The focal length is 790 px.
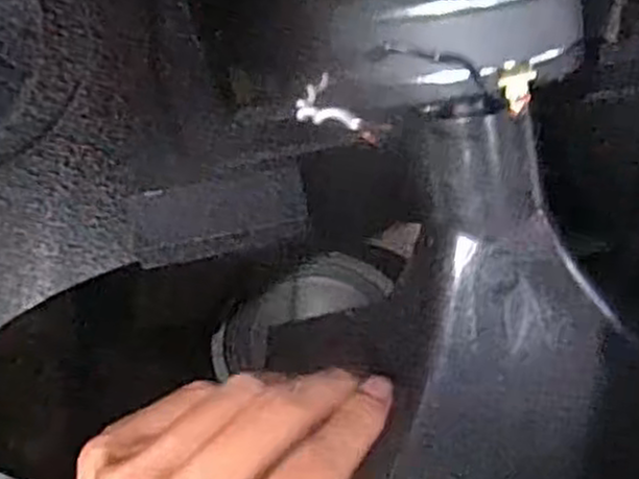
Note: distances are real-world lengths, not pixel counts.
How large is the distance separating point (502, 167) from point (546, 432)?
0.087 metres

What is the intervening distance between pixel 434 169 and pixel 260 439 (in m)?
0.102

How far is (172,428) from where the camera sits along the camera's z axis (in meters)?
0.251

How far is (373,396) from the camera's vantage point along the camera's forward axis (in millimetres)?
260

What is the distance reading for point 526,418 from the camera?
24.1 cm

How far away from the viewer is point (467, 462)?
0.787 feet

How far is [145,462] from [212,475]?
0.022m

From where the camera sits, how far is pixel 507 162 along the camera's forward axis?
25.4 centimetres

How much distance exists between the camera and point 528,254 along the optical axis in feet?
0.833

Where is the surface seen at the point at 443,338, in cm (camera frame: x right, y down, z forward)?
(4.2, 3.3, 25.9)

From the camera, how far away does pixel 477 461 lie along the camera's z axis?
23.9 centimetres

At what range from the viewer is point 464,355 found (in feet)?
0.828

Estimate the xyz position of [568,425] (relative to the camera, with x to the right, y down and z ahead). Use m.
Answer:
(0.079, 0.059, 0.237)

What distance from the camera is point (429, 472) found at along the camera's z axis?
242 millimetres

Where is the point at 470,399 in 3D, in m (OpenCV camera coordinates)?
(0.049, 0.051, 0.247)
